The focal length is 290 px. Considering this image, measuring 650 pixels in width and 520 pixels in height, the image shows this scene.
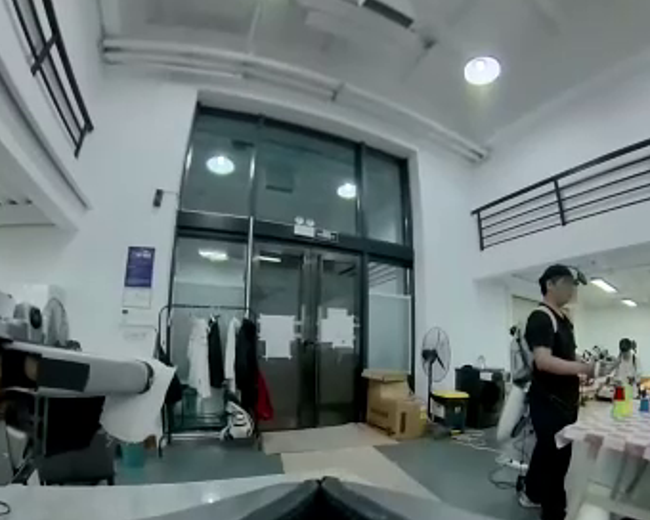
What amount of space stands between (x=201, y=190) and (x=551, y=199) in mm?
4863

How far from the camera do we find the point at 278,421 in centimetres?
309.5

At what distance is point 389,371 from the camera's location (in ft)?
11.951

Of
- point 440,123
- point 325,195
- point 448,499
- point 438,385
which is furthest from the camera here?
point 440,123

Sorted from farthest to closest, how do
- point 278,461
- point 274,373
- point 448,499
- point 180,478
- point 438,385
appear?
point 438,385
point 274,373
point 278,461
point 180,478
point 448,499

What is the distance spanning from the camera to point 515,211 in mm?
4350

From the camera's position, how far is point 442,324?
4135mm

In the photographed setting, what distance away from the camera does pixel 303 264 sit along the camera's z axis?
3.794 metres

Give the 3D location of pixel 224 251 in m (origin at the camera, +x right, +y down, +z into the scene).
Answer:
(-1.213, -0.133, 3.474)

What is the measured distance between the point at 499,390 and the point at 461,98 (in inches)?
183.34

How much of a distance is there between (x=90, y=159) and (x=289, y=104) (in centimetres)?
264.8

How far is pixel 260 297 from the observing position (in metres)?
3.468

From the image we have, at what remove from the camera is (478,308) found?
4529 mm

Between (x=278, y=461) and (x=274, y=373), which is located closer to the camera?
(x=278, y=461)

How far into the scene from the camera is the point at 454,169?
17.005 feet

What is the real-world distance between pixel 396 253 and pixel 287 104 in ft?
8.760

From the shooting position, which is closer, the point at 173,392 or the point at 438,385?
the point at 173,392

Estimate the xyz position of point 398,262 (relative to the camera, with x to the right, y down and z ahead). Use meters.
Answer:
(1.142, 0.022, 4.480)

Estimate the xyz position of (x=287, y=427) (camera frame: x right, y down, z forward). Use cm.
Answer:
(-47.2, 202.6, 311.3)

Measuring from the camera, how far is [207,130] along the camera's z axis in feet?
12.789

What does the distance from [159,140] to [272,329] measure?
2.699 metres

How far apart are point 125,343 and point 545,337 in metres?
3.498

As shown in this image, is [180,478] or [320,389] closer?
[180,478]
